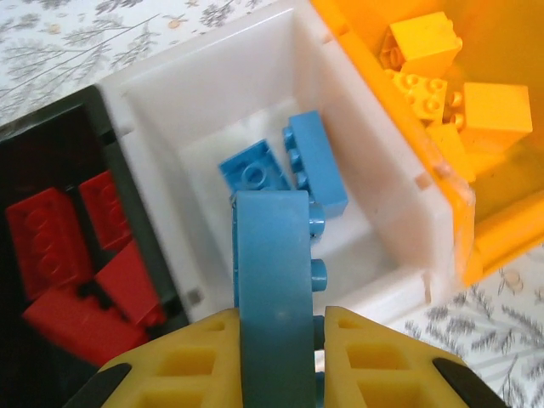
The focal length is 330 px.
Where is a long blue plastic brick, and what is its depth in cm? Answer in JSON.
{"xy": [276, 274], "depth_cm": 8.3}
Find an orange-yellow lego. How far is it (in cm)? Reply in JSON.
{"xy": [422, 46], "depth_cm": 21.6}
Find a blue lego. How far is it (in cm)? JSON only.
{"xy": [314, 166], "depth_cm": 19.7}
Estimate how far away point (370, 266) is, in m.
0.211
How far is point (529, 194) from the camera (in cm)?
21.7
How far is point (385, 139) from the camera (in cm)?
15.4
